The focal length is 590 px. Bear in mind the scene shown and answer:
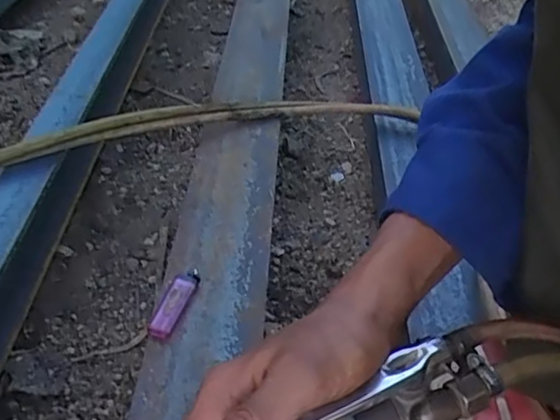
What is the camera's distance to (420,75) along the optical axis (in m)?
0.992

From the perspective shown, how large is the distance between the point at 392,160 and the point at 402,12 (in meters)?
0.577

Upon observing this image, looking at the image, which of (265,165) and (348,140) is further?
(348,140)

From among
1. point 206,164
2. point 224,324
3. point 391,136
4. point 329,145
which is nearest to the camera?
point 224,324

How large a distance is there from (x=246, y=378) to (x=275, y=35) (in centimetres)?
81.0

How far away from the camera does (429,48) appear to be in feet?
3.922

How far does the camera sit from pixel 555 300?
37.1cm

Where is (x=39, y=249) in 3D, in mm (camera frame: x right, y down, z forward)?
(-268, 44, 664)

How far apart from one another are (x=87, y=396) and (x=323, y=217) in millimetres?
371

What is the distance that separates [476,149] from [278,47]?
2.222 ft

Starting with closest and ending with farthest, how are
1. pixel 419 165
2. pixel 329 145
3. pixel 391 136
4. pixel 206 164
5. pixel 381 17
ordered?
pixel 419 165 < pixel 206 164 < pixel 391 136 < pixel 329 145 < pixel 381 17

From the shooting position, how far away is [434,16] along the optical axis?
1281 mm

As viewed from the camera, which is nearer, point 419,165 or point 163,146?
point 419,165

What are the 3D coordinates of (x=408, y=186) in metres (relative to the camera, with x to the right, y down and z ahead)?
(0.075, -0.014, 0.346)

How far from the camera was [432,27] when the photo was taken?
125.0cm

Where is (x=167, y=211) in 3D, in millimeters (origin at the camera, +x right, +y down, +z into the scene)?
(-145, 2, 761)

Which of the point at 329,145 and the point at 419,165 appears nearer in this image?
the point at 419,165

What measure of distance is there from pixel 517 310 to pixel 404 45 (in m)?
0.784

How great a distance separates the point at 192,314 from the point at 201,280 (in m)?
0.038

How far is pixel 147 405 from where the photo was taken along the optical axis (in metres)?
0.464

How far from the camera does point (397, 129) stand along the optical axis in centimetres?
84.6

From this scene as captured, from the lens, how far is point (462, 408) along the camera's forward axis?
11.65 inches

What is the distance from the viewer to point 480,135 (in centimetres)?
33.9
